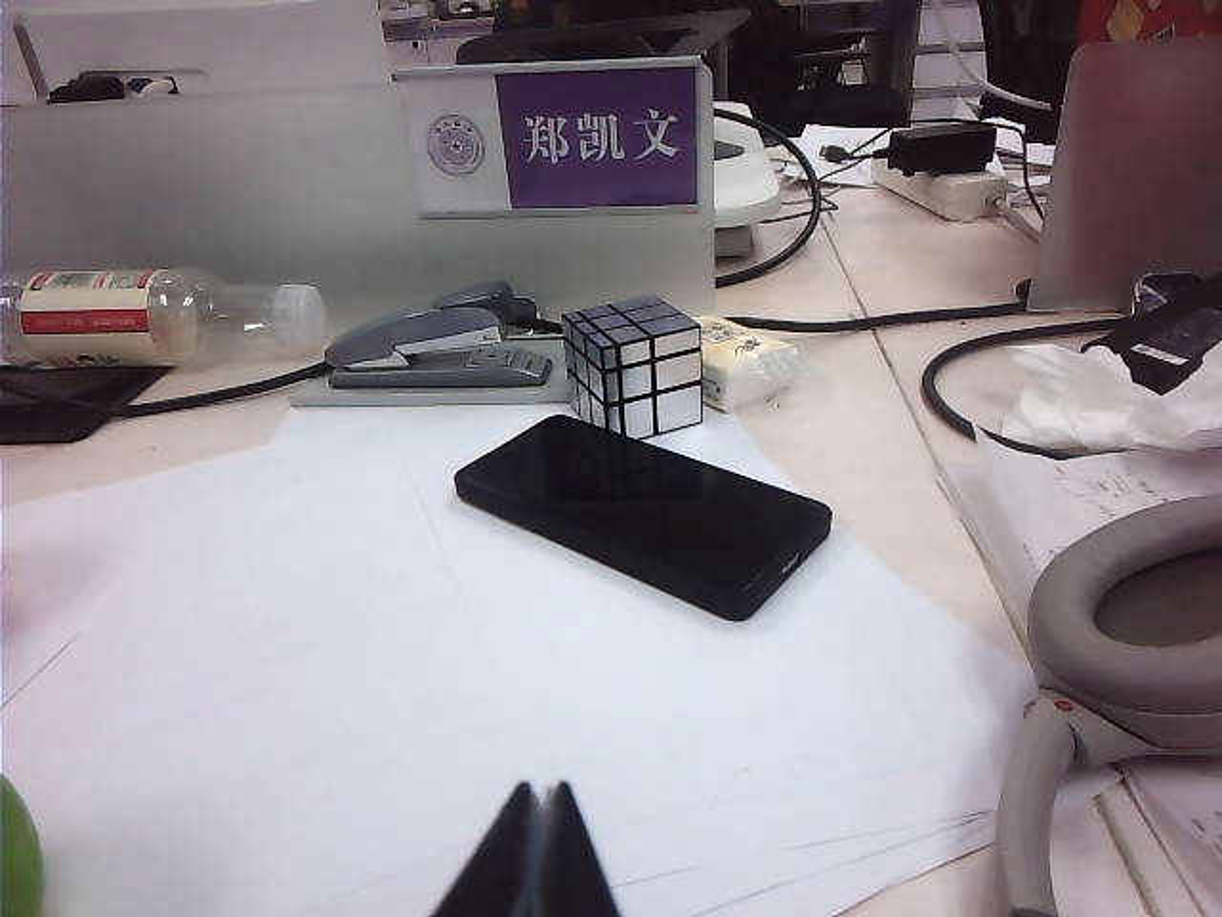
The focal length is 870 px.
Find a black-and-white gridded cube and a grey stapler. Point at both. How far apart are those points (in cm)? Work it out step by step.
Black-and-white gridded cube: at (631, 348), depth ≈ 43.6 cm
Grey stapler: at (451, 344), depth ≈ 52.2 cm
Difference in the image plane ≈ 10.8 cm
Depth difference = 52.2 − 43.6 = 8.6 cm
Straight-line distance = √(difference in the image plane² + depth difference²) = √(10.8² + 8.6²) = 13.8 cm
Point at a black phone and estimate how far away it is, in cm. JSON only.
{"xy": [715, 535], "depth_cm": 36.6}
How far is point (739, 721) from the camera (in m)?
0.293
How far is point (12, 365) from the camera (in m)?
0.585
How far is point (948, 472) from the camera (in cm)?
41.7
